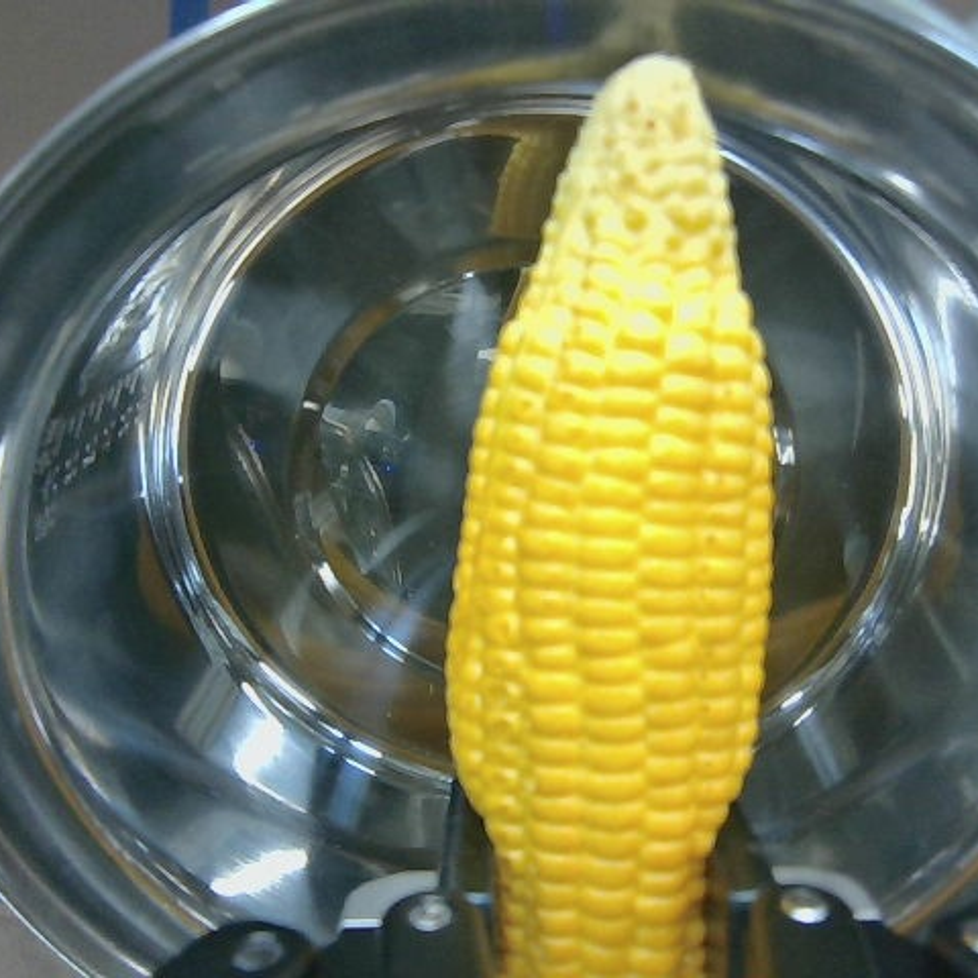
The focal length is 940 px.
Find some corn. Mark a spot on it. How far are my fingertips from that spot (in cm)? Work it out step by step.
Where the fingertips would meet: pixel (585, 830), depth: about 16.0 cm
Corn: pixel (610, 616), depth: about 12.0 cm
Forward = object depth - fingertip depth = 12.0 - 16.0 = -4.0 cm
Right of the fingertips: about 0.0 cm
Down from the fingertips: about -4.2 cm
Distance = sqrt(forward^2 + right^2 + down^2) = sqrt((-4.0)^2 + 0.0^2 + (-4.2)^2) = 5.8 cm
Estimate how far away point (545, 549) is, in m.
0.122
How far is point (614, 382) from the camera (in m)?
0.135
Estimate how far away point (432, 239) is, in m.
0.247
